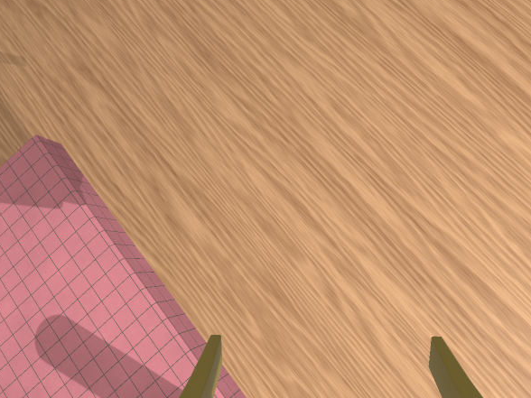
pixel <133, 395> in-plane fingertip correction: 11.4 cm left and 9.6 cm down
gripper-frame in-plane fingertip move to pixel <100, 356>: 13.8 cm left and 7.7 cm down
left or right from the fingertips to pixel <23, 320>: Left
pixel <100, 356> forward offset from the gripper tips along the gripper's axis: 10.5 cm
